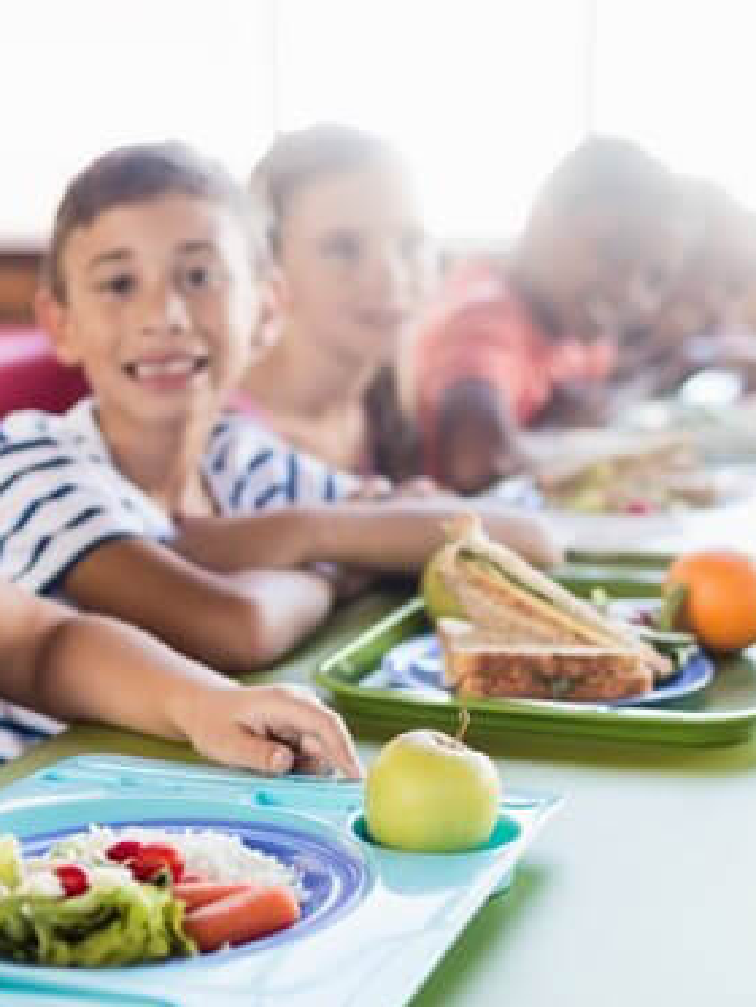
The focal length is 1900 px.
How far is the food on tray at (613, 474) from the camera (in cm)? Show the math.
Edge pixels: (534, 483), (707, 468)
Real size ≈ 18.8 cm
Size in the image = sqrt((707 - 534)^2 + (483 - 468)^2) = 174 px
Depth = focal length * real size / size in the image = 1900 * 18.8 / 174 = 205.3 cm
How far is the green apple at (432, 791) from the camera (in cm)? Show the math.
Edge pixels: (362, 791), (501, 791)
Real size ≈ 6.9 cm
Size in the image = 501 - 362 = 139 px
Depth = focal length * real size / size in the image = 1900 * 6.9 / 139 = 94.3 cm
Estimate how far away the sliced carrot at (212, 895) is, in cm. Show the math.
Edge pixels: (178, 899), (251, 884)
Real size ≈ 3.5 cm
Size in the image = sqrt((251 - 178)^2 + (899 - 884)^2) = 75 px
Depth = focal length * real size / size in the image = 1900 * 3.5 / 75 = 88.7 cm
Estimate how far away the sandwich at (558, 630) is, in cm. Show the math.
Edge pixels: (435, 550), (642, 695)
Real size ≈ 17.6 cm
Size in the image = sqrt((642 - 435)^2 + (695 - 550)^2) = 253 px
Depth = focal length * real size / size in the image = 1900 * 17.6 / 253 = 132.2 cm
